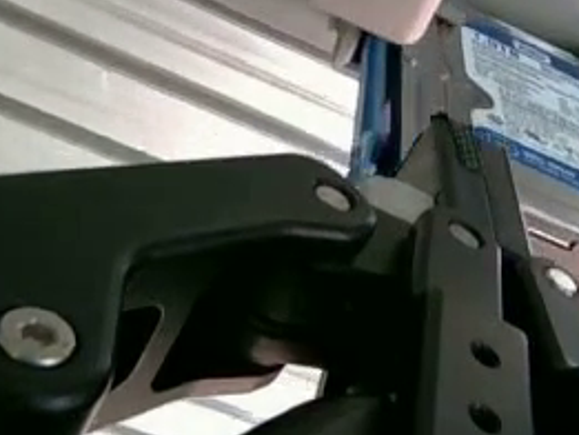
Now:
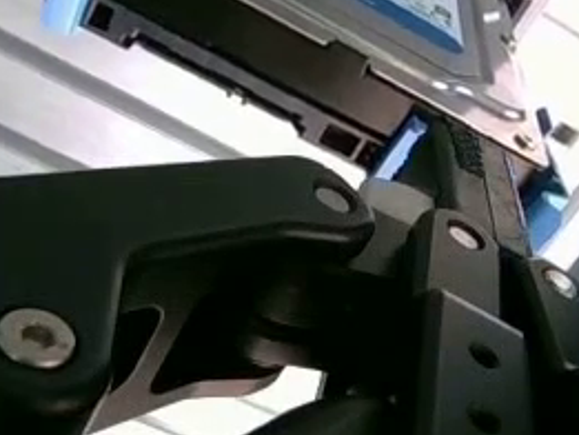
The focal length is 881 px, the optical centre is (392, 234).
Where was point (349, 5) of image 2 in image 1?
[562, 191]
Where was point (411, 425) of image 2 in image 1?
on the gripper
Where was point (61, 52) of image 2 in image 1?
hidden
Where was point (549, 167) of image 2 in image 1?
out of view
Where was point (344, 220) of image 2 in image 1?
on the gripper
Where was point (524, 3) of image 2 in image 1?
out of view
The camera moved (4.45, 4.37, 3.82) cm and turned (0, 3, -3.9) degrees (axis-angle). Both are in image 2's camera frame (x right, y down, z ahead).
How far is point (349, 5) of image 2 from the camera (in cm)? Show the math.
In image 1: (562, 191)
Lens distortion: small
With the camera's turn undone = (562, 191) rotated by (0, -3, 3.9) degrees = (517, 201)
Shift in y = 201 − 5 = 196 px
Pixels from centre = 201 − 234 = -33 px
Depth = (focal length × move down − pixels from centre × move ahead) / shift = (881 × 4.37 − (-33) × 3.82) / 196 = (3849.97 − (-126.06)) / 196 = 3976.03 / 196 = 20.3 cm
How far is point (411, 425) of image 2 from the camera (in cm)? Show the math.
In image 1: it moves with the camera, so can't triangulate
Depth by eye ≈ 8.2 cm
